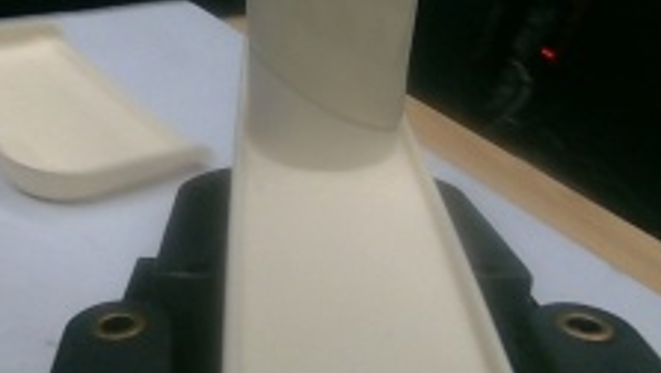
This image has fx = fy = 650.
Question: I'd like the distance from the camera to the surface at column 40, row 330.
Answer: About 229mm

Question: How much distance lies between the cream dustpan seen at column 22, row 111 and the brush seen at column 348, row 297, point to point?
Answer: About 325mm

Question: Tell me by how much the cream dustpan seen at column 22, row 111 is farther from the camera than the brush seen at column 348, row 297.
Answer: About 268mm

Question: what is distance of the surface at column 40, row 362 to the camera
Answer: About 217mm

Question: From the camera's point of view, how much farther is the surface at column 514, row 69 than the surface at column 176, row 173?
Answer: About 1528mm

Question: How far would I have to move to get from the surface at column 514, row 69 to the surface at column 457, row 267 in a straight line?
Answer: About 1876mm

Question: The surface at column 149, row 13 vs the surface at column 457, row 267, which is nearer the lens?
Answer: The surface at column 457, row 267

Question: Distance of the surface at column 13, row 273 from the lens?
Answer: About 248mm

